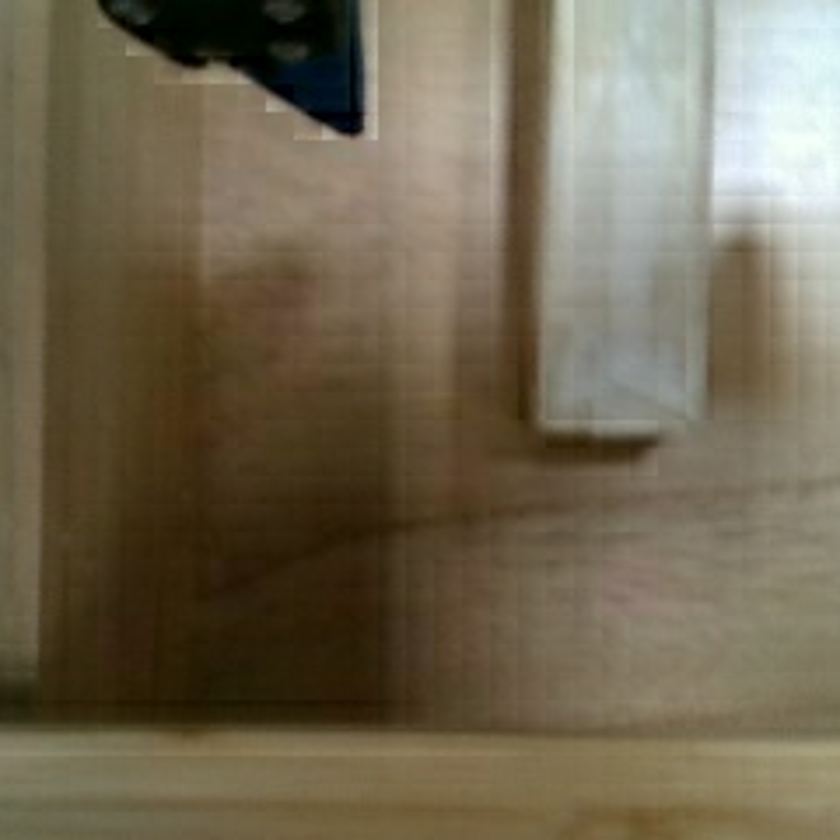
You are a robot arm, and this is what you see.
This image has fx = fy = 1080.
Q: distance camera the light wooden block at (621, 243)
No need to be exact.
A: 202 mm.
